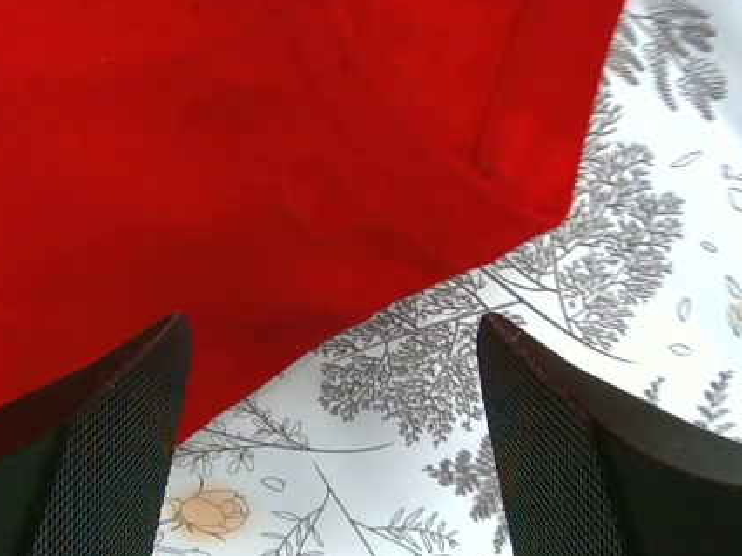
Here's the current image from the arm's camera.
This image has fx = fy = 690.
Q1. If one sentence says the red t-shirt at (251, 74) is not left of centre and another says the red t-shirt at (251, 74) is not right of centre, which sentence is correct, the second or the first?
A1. the second

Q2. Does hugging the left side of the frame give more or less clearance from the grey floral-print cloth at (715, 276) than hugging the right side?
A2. more

